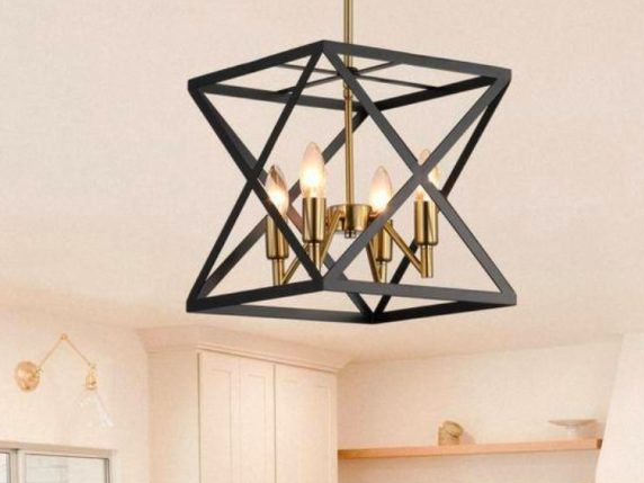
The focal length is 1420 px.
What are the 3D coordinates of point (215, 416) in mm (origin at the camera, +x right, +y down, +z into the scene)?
(-532, 873, 7097)

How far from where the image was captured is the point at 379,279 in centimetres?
207

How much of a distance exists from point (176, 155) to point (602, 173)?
123cm

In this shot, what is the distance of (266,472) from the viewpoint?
7.42 m

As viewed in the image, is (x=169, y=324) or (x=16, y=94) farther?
(x=169, y=324)

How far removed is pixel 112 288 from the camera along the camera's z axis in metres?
5.85

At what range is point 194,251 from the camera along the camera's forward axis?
5106 millimetres

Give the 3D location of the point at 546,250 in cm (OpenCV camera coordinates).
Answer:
(82, 3, 521)

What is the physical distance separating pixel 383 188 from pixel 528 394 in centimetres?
599

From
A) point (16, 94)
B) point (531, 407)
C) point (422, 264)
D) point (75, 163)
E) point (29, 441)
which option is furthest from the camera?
point (531, 407)

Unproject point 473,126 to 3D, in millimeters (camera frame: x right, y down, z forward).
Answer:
(389, -295, 3650)

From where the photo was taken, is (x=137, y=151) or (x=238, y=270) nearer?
(x=137, y=151)

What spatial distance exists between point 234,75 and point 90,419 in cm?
491

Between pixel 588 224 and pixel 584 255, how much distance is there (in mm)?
552

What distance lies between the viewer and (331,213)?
6.61 feet

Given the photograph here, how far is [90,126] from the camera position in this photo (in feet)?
11.7

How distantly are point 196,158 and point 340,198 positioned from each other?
0.54m

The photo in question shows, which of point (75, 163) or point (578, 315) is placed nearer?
point (75, 163)

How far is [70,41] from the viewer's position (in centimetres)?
294

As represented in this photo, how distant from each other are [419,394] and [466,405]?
1.07 feet

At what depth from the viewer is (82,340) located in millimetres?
6692

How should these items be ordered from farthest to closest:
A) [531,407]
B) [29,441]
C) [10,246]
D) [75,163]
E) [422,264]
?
[531,407], [29,441], [10,246], [75,163], [422,264]

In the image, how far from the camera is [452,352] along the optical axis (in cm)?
817
